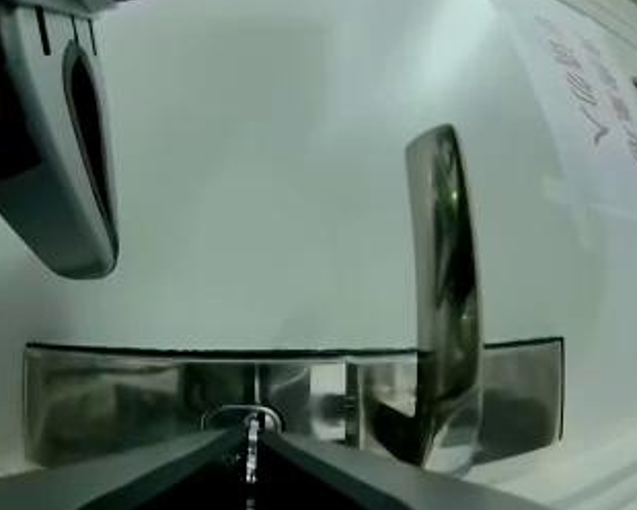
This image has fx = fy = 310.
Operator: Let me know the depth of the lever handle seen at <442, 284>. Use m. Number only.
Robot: 0.110
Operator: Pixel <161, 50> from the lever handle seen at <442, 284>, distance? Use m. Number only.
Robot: 0.237
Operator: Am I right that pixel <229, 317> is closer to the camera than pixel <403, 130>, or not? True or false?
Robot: true
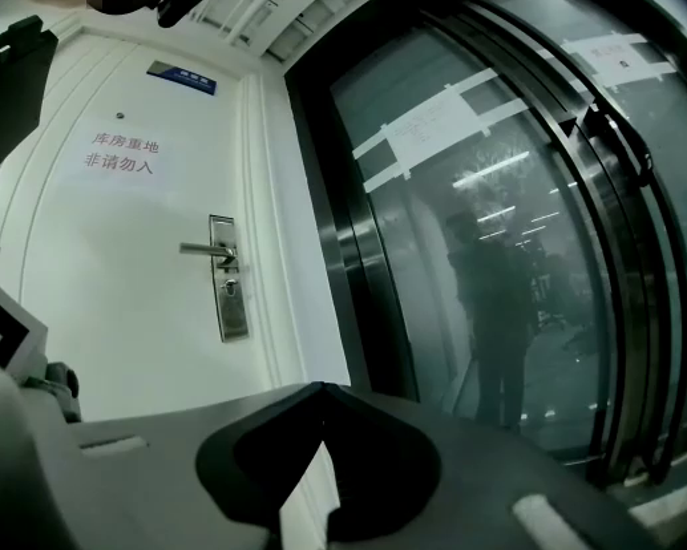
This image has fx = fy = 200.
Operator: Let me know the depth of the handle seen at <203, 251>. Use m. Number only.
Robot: 0.377
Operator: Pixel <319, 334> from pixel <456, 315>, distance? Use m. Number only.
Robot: 0.428
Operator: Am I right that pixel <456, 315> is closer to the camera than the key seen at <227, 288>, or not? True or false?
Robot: false
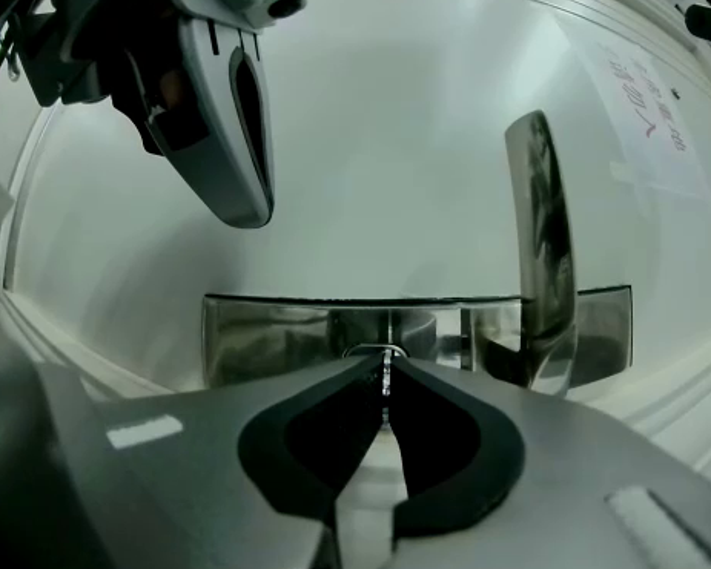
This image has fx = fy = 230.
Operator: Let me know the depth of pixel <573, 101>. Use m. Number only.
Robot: 0.118
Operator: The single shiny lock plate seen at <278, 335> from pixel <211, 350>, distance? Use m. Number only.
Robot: 0.061
